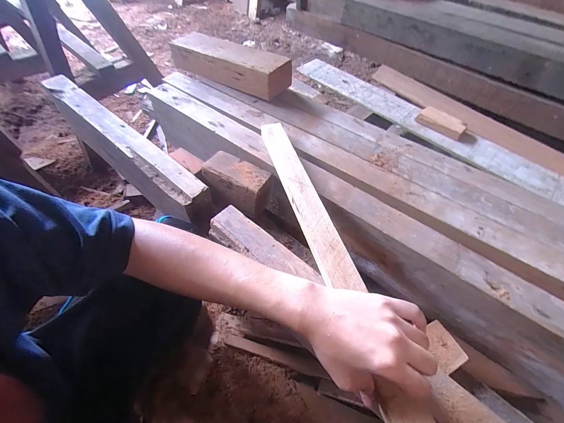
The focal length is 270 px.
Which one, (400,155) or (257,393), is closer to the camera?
(400,155)

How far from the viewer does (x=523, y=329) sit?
356 millimetres

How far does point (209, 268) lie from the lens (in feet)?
0.92

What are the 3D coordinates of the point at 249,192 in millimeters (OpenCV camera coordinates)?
(-56, -32, 462)

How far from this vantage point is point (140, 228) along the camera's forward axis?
11.75 inches

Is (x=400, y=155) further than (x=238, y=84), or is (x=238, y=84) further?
(x=238, y=84)

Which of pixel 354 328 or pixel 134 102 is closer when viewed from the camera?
pixel 354 328

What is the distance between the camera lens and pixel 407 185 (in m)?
0.46

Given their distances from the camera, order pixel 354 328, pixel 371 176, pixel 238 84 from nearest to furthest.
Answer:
pixel 354 328
pixel 371 176
pixel 238 84

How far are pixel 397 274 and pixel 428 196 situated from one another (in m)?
0.14

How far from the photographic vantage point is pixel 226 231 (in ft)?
1.30

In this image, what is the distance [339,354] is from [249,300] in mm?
94

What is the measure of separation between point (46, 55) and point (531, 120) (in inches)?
58.38

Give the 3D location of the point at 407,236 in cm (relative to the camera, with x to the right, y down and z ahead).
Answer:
(18.2, 3.6, 40.1)

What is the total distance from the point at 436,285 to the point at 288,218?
0.29 meters

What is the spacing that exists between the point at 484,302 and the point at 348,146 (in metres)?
0.32

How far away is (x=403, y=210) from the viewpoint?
1.419 ft

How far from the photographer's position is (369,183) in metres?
0.46

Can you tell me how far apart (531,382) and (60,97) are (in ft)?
3.40

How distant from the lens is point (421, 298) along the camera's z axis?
44.5 cm

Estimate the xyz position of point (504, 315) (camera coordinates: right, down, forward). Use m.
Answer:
(0.288, 0.135, 0.361)

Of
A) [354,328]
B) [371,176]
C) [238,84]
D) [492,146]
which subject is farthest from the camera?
[492,146]

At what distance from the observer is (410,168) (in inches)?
19.31
